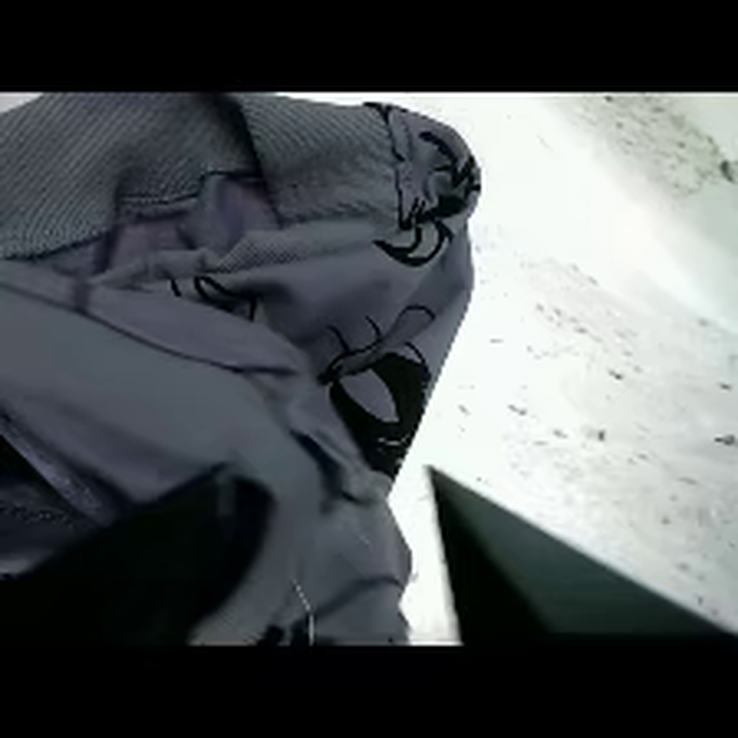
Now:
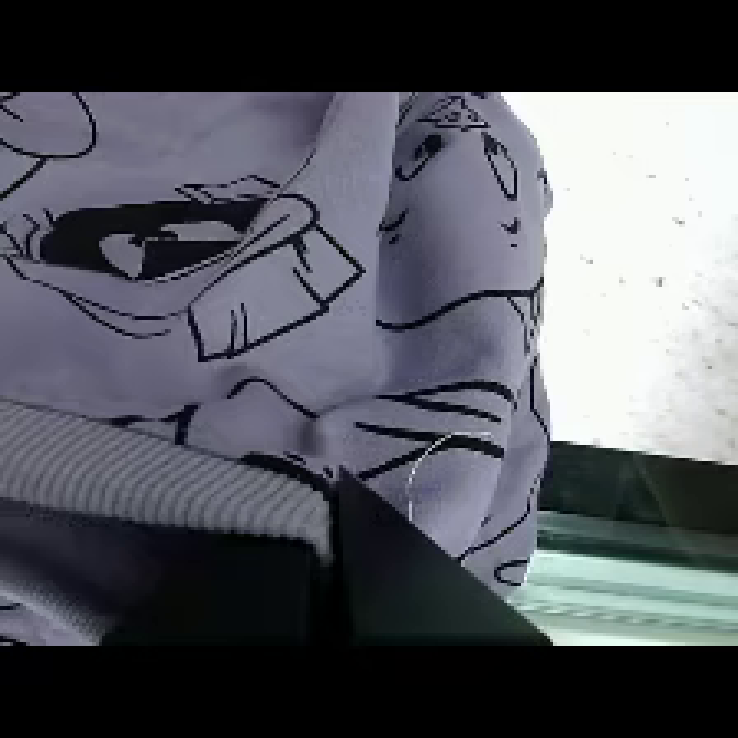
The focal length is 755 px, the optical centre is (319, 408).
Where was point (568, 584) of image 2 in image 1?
out of view
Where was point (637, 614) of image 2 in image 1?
out of view
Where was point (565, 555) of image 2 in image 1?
out of view
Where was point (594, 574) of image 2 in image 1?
out of view
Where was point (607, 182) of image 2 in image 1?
[531, 394]
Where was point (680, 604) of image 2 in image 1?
out of view
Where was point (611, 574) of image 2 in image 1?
out of view
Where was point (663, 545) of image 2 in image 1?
out of view
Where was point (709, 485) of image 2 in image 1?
out of view
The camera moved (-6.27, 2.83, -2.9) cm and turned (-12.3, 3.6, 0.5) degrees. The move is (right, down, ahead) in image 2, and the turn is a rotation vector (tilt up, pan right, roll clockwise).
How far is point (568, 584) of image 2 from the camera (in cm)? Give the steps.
In image 1: out of view, so can't triangulate
Depth: about 42.0 cm
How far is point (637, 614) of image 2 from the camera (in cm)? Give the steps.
In image 1: out of view, so can't triangulate
Depth: about 42.7 cm
